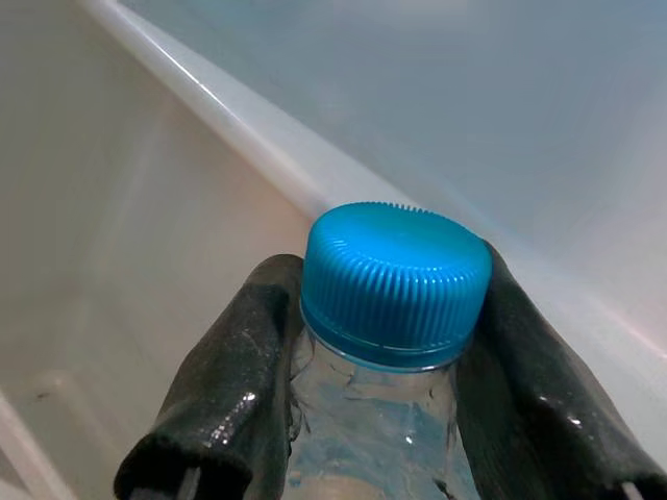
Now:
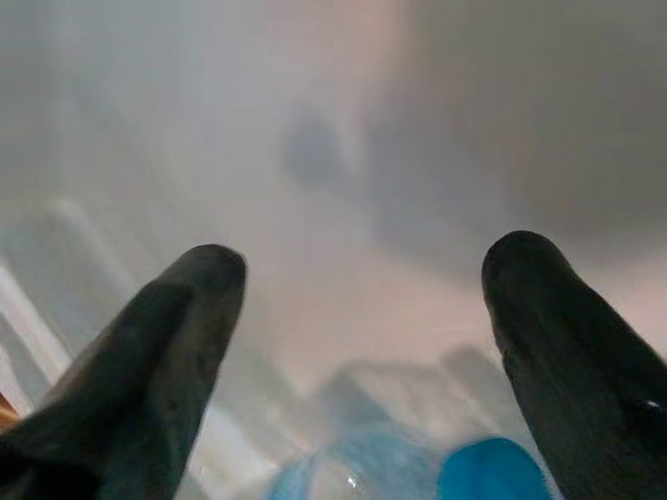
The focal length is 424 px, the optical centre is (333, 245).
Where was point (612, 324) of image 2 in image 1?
on the gripper
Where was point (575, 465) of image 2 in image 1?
on the gripper
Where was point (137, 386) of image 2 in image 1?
on the gripper
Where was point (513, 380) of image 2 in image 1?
on the gripper
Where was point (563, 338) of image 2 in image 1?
on the gripper
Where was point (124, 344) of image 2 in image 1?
on the gripper
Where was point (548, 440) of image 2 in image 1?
on the gripper
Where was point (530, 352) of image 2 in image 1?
on the gripper
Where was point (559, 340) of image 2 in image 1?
on the gripper
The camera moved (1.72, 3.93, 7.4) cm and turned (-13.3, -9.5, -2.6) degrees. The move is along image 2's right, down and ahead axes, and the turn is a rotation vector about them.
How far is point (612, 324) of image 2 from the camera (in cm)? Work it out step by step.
In image 1: it moves with the camera, so can't triangulate
Estimated depth ≈ 6.4 cm
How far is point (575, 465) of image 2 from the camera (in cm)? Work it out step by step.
In image 1: it moves with the camera, so can't triangulate
Estimated depth ≈ 6.7 cm
